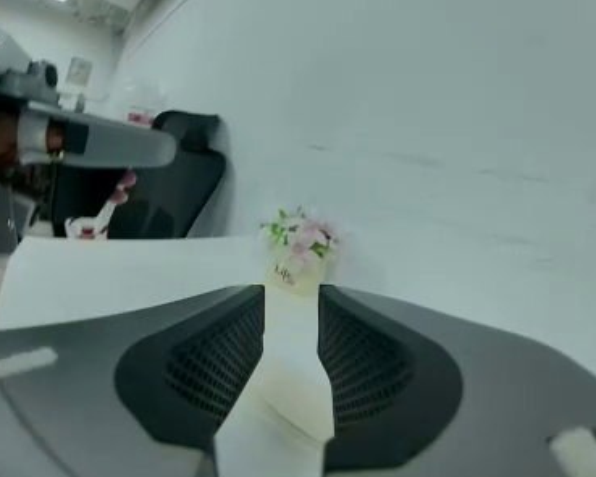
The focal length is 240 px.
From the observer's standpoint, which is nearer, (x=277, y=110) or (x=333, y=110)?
(x=333, y=110)

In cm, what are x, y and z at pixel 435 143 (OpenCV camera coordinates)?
(26.5, -16.9, 40.5)

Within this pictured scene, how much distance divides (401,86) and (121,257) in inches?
25.79

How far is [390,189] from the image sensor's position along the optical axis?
477 mm

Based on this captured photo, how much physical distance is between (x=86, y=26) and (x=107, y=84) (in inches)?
50.80

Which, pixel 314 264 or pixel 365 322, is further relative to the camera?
pixel 314 264

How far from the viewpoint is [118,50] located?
3306mm

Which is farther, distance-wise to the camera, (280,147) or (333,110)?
(280,147)

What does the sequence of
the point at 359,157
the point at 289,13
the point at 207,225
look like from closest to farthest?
1. the point at 359,157
2. the point at 289,13
3. the point at 207,225

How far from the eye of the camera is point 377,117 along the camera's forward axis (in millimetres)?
472

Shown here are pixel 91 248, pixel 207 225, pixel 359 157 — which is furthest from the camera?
pixel 207 225

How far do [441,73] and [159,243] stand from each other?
0.702 metres

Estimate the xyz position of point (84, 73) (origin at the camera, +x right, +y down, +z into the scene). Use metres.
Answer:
(-4.306, -2.957, 3.099)

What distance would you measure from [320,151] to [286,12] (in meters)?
0.547

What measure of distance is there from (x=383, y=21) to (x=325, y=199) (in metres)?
0.465

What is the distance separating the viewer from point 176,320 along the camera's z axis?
8.0 cm

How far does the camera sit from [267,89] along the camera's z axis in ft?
2.223

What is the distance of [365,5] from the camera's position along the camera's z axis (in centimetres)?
42.9

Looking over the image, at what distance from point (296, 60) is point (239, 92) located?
28.1cm

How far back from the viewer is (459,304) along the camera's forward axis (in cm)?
41.1

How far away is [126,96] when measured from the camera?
1.108 m

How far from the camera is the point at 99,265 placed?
1.157 feet

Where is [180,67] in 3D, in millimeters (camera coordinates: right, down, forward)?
(-735, -1005, 1143)
